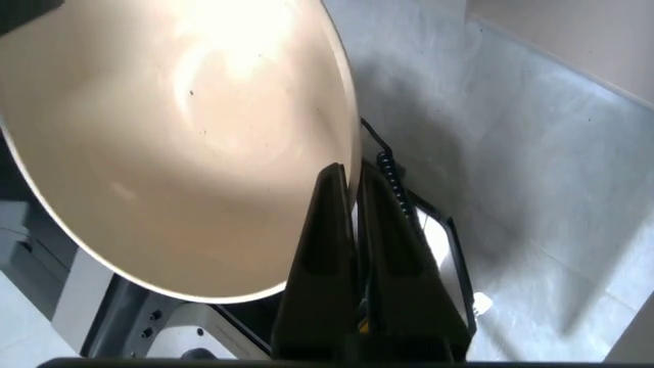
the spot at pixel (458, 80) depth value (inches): 23.4
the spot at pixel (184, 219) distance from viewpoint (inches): 7.2
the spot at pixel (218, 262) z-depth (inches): 6.5
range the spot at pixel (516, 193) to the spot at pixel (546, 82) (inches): 7.5
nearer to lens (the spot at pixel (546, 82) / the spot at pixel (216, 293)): spot at pixel (216, 293)
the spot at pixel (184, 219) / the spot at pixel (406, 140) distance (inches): 20.9
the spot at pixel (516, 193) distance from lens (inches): 23.0
